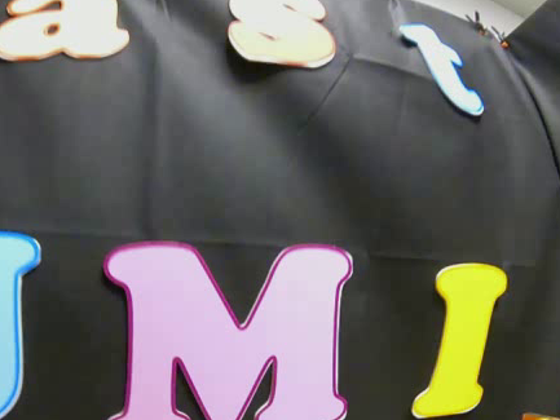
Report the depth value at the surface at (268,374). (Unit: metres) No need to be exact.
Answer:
Around 0.51 m
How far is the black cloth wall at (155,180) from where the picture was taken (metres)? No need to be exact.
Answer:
Around 0.53 m
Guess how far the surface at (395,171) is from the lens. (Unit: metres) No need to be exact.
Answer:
Around 0.66 m
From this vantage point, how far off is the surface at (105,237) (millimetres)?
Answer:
Around 482 mm
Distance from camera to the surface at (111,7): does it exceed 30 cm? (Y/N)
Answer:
Y
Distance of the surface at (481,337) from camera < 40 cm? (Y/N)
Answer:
N
